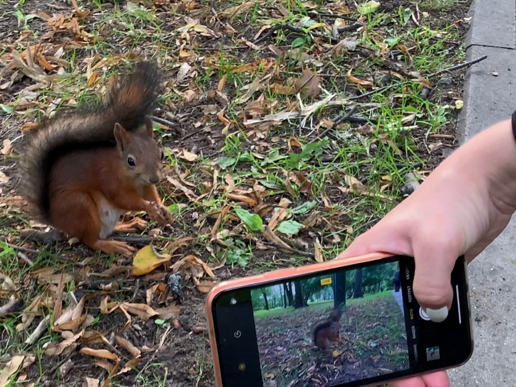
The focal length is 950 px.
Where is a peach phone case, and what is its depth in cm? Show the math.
Position in the image: (286, 276)
Edge pixels: (206, 307), (470, 307)
Size in the image = 470 - 206 = 264 px
Physical size ≈ 15.6 cm
Distance = focal length * physical size / size in the image = 950 * 15.6 / 264 = 56.1 cm
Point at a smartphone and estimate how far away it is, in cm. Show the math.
Position in the image: (333, 326)
Edge pixels: (210, 332), (470, 318)
Size in the image = sqrt((470 - 210)^2 + (332 - 318)^2) = 260 px
Physical size ≈ 15.8 cm
Distance = focal length * physical size / size in the image = 950 * 15.8 / 260 = 57.7 cm
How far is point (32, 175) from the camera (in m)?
0.817
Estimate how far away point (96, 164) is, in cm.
84.6
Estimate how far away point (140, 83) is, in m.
0.842
